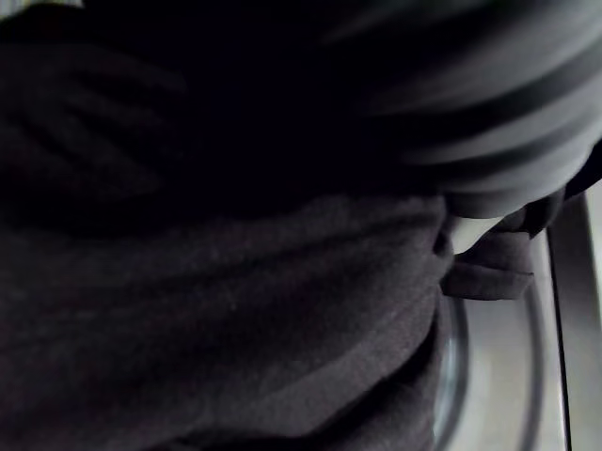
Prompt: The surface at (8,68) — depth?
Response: 49 mm.

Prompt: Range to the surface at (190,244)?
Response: 52 mm.

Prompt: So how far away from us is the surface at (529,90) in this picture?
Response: 54 mm.

